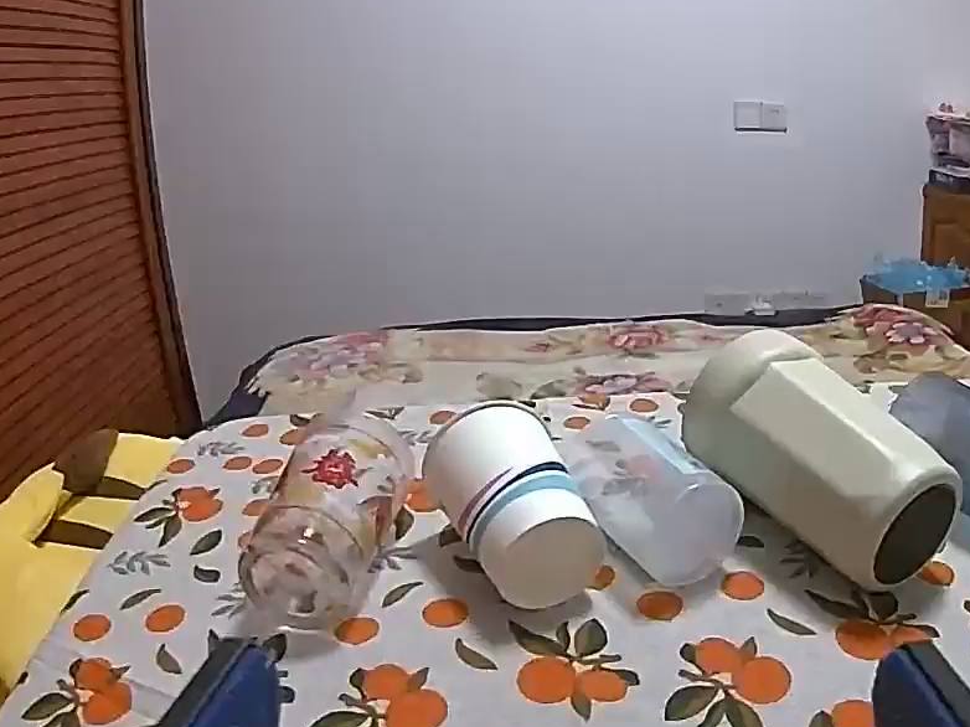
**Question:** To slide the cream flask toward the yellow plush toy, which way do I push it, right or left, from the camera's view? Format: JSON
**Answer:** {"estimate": "left"}

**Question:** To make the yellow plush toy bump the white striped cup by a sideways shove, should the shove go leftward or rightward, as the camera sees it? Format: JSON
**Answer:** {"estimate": "rightward"}

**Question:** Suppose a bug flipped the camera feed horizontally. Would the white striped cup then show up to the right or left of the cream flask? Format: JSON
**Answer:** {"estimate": "right"}

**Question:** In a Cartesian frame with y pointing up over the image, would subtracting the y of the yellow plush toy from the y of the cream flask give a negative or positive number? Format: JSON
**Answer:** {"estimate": "positive"}

